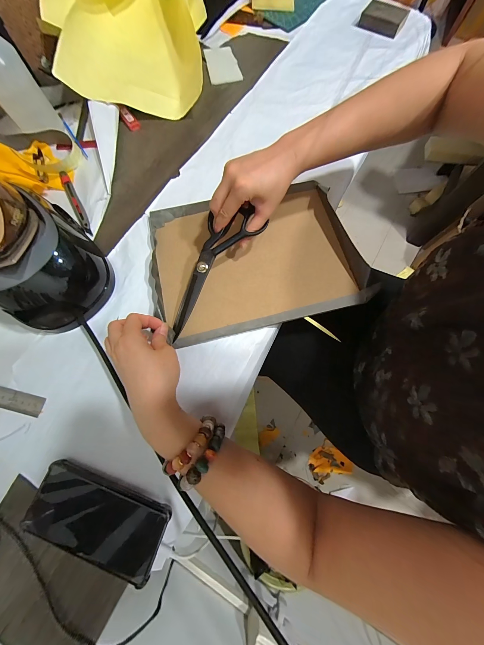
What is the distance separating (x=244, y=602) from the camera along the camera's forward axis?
52.4 centimetres

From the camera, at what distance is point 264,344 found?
36.8 centimetres

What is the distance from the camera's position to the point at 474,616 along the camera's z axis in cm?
16.2

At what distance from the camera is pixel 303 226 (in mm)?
410

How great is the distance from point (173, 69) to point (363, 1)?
0.527 m

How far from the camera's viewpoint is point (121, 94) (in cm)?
46.8

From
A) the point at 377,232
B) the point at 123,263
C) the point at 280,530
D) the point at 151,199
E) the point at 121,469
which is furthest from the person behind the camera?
the point at 377,232

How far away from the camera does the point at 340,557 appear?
21.7 cm

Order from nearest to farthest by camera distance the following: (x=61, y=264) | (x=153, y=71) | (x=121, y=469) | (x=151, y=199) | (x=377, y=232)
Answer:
(x=121, y=469), (x=61, y=264), (x=151, y=199), (x=153, y=71), (x=377, y=232)

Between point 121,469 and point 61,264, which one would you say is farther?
point 61,264

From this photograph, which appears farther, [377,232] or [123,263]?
[377,232]

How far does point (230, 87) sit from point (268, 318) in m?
0.562

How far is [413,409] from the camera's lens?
227 mm

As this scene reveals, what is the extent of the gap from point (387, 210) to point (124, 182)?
54.89 inches

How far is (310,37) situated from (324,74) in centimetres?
12.5

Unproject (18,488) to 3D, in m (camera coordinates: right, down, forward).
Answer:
(-0.289, 0.214, 0.308)

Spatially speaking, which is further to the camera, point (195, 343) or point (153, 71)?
point (153, 71)

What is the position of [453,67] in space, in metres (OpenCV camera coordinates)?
(0.240, -0.289, 0.266)

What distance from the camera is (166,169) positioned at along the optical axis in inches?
18.32

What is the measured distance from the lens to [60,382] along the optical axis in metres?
0.348

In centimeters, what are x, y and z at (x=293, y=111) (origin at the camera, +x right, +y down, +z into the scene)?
(11.2, -45.4, 50.8)

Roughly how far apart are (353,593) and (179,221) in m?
0.499

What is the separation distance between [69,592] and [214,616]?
14.04 inches
